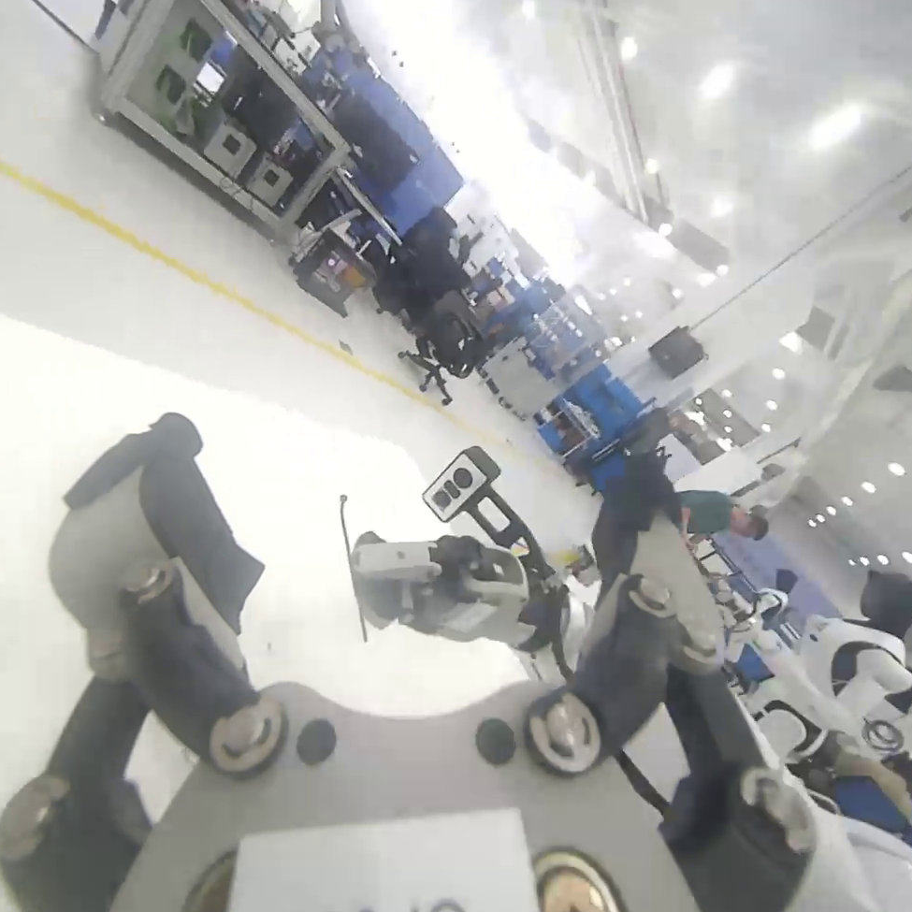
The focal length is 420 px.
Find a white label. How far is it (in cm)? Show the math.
Pixel: (437, 878)
Endpoints: (236, 875), (532, 875)
Span in the image = 532 − 236 = 296 px
Real span ≈ 3.3 cm
Distance from the camera = focal length × real span ÷ span in the image = 420 × 3.3 ÷ 296 = 4.7 cm
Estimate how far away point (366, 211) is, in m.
3.226
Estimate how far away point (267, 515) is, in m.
0.535
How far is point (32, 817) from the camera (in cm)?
6.1
